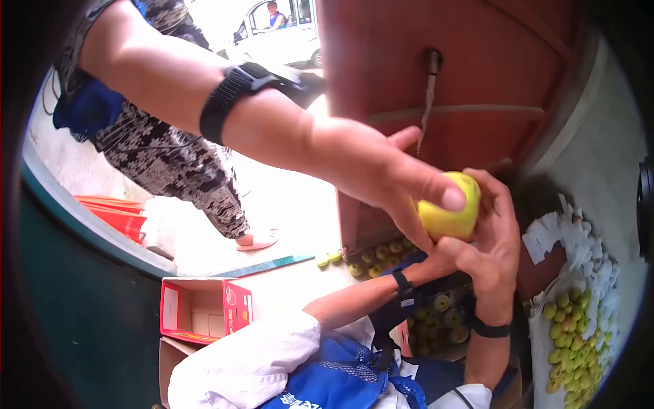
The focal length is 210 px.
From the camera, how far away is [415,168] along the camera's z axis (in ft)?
0.391

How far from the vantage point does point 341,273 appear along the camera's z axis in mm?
942

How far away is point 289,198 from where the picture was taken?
1.142m

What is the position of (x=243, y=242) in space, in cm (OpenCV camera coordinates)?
(-46.6, 16.6, 97.8)

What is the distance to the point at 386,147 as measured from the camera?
0.123m

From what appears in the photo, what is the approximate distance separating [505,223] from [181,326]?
1.241 m

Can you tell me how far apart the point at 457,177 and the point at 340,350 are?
1.183ft

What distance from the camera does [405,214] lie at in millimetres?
169

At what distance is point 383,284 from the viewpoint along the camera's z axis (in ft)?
1.291

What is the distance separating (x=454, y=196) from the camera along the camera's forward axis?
4.39 inches

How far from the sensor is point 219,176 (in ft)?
1.635

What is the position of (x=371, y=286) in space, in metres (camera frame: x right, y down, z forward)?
(0.069, 0.153, 0.390)

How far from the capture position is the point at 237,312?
0.706m

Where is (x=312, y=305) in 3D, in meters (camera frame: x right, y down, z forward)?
(-0.046, 0.188, 0.377)
